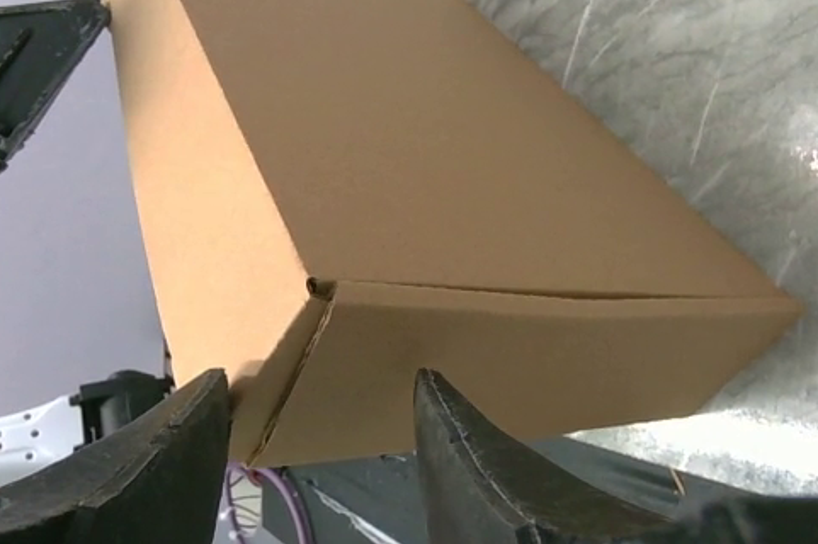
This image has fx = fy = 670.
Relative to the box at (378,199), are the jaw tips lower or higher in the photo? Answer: lower
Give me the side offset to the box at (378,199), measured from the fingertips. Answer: right by 1.3 cm
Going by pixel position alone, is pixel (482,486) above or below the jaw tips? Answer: below
